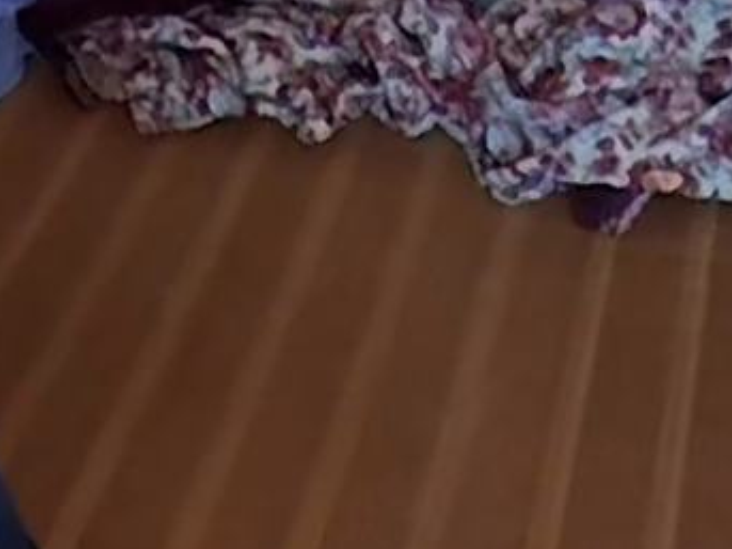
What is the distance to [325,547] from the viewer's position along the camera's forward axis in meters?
1.153

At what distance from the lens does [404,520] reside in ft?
3.807

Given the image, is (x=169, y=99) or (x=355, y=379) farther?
(x=169, y=99)

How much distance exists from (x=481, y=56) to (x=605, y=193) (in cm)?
22.6

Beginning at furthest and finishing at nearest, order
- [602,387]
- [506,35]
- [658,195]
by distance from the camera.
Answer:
1. [506,35]
2. [658,195]
3. [602,387]

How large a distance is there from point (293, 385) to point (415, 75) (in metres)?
0.408

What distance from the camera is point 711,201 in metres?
1.341

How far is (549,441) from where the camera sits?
1181 mm

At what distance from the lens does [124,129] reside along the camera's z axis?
1.492 meters

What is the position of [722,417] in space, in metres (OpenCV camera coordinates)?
(0.349, 0.140, 1.174)

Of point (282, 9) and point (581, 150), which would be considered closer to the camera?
point (581, 150)

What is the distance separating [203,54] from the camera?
146.7 centimetres

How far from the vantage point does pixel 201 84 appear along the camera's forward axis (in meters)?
1.464

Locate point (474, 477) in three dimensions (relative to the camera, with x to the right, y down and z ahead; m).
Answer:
(0.106, 0.196, 1.172)

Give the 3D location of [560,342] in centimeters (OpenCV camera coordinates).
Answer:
(20.4, 7.2, 127.3)

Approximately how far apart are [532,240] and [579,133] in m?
0.132

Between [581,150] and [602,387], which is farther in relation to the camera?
[581,150]

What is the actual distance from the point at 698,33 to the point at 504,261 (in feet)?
1.188

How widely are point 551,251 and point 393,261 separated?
0.177 meters

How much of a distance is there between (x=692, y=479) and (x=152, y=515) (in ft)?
1.671

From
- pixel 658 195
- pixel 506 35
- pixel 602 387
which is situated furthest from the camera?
pixel 506 35

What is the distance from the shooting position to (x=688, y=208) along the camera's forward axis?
1.348 metres

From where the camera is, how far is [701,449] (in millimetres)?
1147
